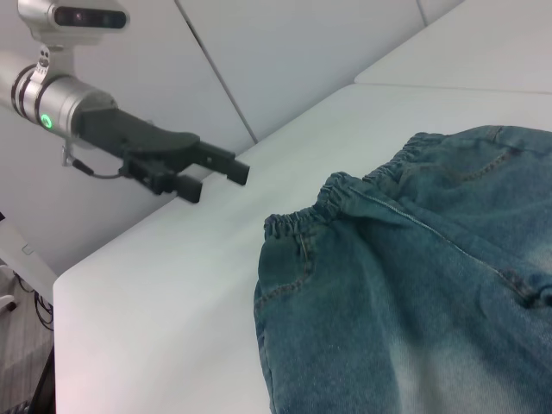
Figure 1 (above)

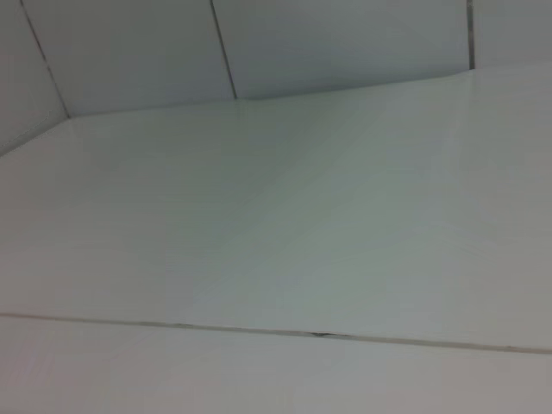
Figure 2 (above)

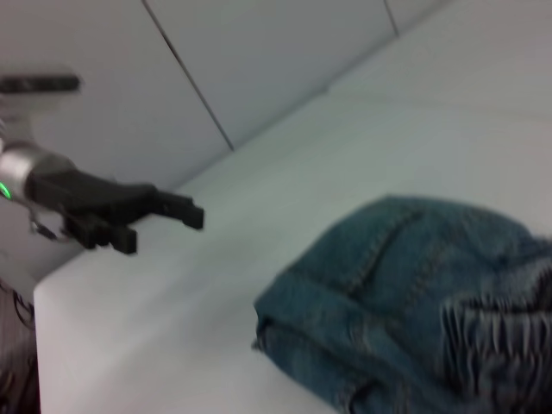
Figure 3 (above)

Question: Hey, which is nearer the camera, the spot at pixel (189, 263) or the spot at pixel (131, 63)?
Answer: The spot at pixel (189, 263), I think.

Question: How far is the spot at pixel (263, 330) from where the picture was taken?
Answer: I'd say 17.4 in.

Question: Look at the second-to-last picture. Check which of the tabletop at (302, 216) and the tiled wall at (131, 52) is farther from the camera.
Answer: My answer is the tiled wall.

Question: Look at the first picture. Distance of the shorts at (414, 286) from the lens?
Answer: That's 15.8 in.

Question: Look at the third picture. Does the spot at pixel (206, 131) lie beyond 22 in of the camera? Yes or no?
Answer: Yes.

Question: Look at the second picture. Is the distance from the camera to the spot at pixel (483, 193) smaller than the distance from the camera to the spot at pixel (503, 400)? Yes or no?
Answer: No.

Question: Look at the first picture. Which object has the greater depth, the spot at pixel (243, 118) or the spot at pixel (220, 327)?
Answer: The farther one is the spot at pixel (243, 118).

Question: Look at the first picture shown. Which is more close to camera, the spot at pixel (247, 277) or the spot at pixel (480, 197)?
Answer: Looks like the spot at pixel (480, 197).

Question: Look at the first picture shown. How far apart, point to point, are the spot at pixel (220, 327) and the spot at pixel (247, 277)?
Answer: Somewhere around 2.7 in.

